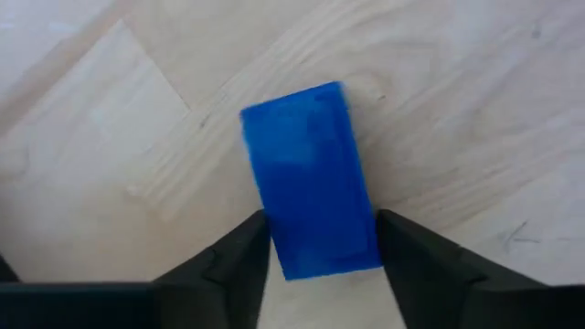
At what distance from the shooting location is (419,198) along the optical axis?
10.3 centimetres

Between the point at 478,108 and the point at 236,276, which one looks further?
the point at 478,108

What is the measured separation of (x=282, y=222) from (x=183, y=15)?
8.4cm

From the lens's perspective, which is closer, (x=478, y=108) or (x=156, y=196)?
(x=478, y=108)

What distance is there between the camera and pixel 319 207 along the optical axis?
9.5 centimetres

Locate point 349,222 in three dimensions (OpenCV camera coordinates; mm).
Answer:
(17, 17, 95)

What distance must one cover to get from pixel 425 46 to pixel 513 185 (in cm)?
5.4

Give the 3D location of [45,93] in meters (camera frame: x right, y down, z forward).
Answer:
(-0.108, -0.032, 0.126)

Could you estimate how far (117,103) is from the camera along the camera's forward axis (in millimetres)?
120

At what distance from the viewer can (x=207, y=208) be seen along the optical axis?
0.392 ft

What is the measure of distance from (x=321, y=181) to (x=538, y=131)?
0.231 feet

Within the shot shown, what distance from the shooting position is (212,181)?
0.385 ft

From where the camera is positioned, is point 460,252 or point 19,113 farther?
point 19,113

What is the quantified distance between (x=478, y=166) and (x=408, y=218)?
0.030m

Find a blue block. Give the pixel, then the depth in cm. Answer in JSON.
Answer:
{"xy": [311, 178], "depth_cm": 9.3}

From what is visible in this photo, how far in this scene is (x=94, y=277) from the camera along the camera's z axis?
0.137 m

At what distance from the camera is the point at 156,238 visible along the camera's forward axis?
0.127 meters

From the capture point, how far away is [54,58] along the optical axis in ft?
0.402
